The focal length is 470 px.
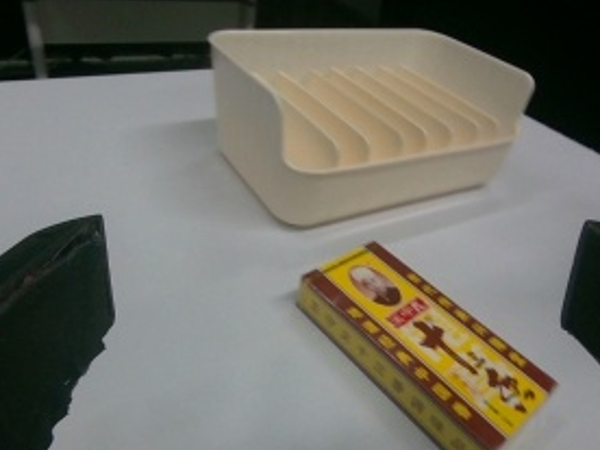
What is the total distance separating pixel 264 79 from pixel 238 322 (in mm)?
213

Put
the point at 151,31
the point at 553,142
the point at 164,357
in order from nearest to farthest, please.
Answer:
the point at 164,357 < the point at 553,142 < the point at 151,31

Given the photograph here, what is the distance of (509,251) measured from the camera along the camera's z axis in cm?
34.1

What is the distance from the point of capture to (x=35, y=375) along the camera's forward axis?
64mm

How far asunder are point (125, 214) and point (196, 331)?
10.9 centimetres

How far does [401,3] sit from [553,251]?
1.339 meters

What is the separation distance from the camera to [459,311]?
0.247 m

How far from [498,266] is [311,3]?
8.045 feet

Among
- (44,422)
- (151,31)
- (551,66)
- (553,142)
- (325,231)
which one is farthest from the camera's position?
(151,31)

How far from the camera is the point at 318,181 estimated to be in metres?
0.291

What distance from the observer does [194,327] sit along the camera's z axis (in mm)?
245

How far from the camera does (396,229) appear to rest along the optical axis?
34.1 cm

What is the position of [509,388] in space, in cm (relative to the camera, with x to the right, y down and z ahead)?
(9.4, 7.4, 21.4)

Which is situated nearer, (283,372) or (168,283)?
(283,372)

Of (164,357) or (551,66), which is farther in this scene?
(551,66)

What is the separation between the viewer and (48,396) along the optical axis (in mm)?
67

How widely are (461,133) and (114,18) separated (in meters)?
1.655

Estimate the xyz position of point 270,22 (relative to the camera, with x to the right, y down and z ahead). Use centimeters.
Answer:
(-15.4, -105.4, 244.4)

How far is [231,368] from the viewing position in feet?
0.750

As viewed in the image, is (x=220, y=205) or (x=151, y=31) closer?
(x=220, y=205)

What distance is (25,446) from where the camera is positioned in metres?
0.062

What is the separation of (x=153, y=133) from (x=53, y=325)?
356 millimetres

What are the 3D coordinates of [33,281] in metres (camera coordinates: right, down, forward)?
(-0.036, 0.008, 0.063)
